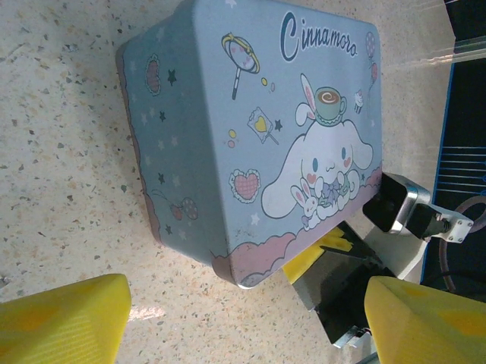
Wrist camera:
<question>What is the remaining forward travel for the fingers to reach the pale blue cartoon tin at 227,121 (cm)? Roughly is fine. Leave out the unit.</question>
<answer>5</answer>
